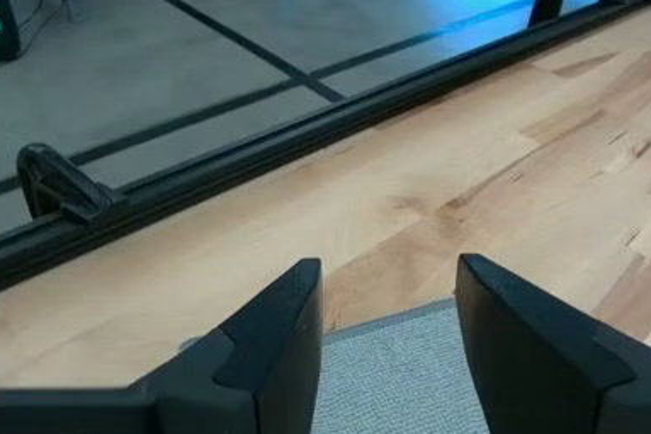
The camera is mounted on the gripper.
Operator: In the wrist cam view, is the grey-blue cloth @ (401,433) up or down from where the gripper points, and by how much? Use cm.
Robot: down 11.2
Operator: If we only count the gripper's forward direction, how far is the grey-blue cloth from the fingertips? Use cm. Number only.
Robot: 7.5
Operator: Where is the grey-blue cloth left-right relative to the gripper fingers, and how far? Use cm.
Robot: right 1.5
